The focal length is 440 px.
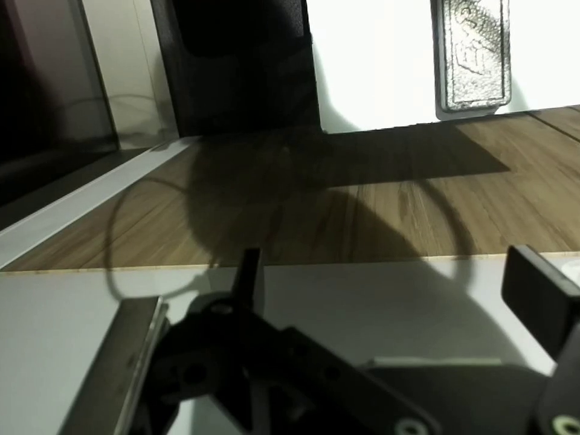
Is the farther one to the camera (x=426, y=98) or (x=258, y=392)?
(x=426, y=98)

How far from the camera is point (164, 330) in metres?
0.109

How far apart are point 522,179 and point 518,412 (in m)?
0.700

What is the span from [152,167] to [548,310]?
1.099m

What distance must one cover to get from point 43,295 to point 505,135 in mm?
918

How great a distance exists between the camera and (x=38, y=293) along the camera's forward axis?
56.1cm

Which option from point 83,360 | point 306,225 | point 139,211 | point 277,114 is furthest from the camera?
point 277,114

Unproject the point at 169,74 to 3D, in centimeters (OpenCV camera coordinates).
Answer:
(-37.3, -44.5, 139.0)

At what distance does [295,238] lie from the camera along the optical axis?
1.992 ft

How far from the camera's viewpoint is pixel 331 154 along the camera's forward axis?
1.004m

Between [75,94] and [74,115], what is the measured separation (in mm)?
64

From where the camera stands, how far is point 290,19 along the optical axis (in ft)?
1.435

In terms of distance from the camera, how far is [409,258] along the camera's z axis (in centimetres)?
51.7

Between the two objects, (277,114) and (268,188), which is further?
(277,114)

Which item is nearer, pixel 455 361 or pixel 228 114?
pixel 455 361

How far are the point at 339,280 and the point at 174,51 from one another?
3.659ft

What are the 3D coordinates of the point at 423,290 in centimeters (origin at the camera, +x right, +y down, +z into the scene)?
(13.9, 7.6, 45.4)

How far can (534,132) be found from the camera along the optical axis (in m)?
0.948

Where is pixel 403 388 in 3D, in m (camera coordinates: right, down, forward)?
(0.022, 0.033, 0.086)

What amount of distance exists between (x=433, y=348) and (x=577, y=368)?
0.312 meters

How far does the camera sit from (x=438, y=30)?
37.1cm

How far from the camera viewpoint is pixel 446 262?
497 mm

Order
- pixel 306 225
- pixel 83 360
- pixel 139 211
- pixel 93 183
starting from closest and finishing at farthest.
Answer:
1. pixel 83 360
2. pixel 306 225
3. pixel 139 211
4. pixel 93 183
